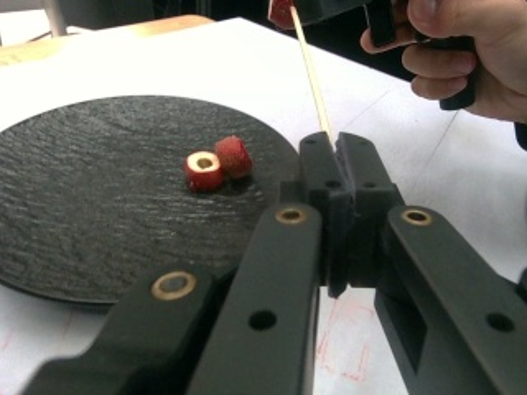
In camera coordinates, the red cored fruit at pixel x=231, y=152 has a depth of 24.7cm.
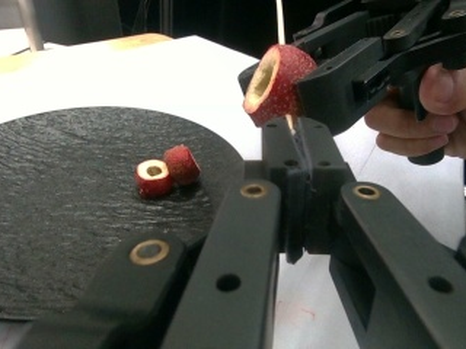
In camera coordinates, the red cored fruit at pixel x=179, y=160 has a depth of 23.1cm.
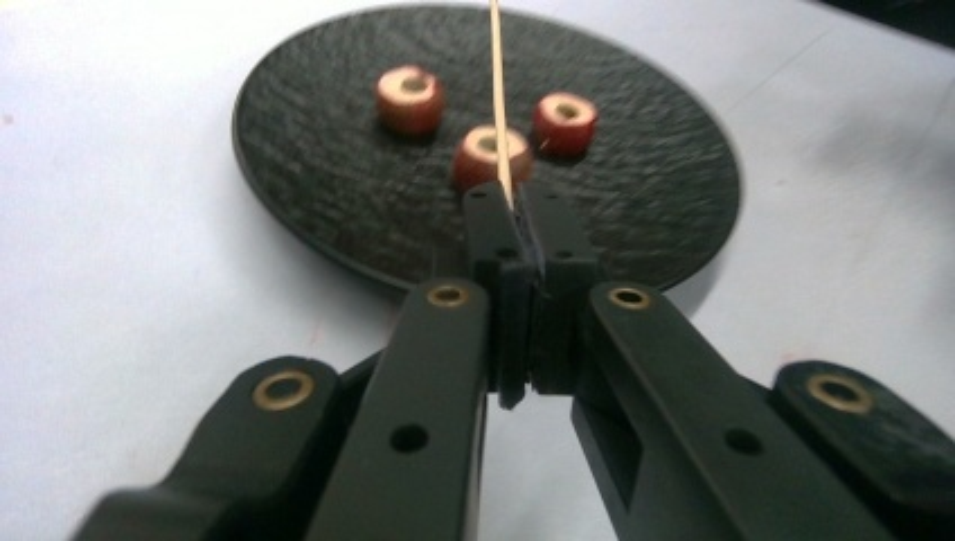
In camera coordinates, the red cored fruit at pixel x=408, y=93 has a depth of 20.4cm.
